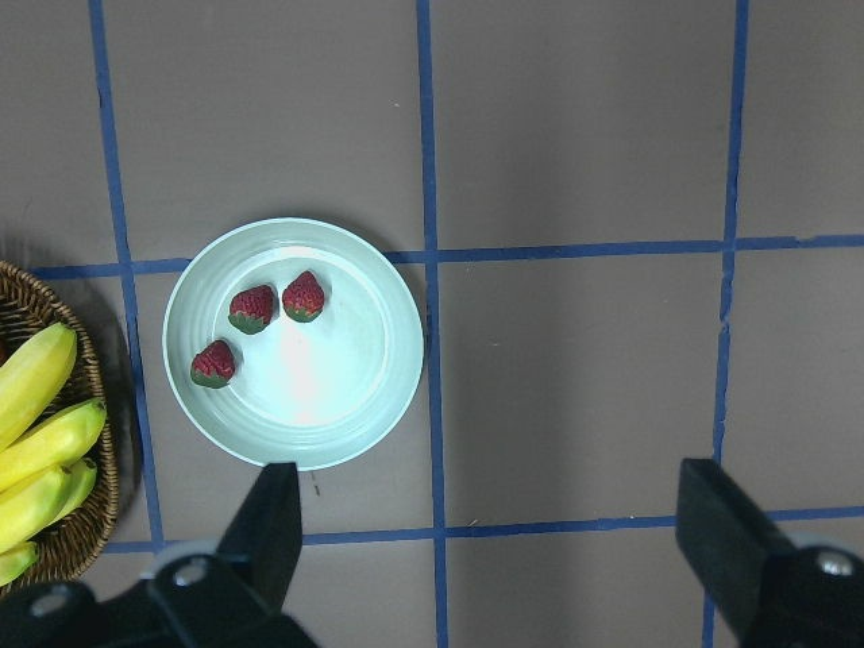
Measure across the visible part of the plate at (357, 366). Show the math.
Actual size: about 19.8 cm
Edges: (164, 327), (422, 360)
Apparent size = sqrt((422 - 164)^2 + (360 - 327)^2) = 260 px
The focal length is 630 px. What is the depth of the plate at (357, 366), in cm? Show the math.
Distance from the camera = focal length * actual size / apparent size = 630 * 19.8 / 260 = 48.0 cm
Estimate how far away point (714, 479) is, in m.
0.130
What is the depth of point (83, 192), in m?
0.483
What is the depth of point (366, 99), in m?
0.477
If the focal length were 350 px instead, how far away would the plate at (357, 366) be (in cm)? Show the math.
Distance from the camera = focal length * actual size / apparent size = 350 * 19.8 / 260 = 26.7 cm
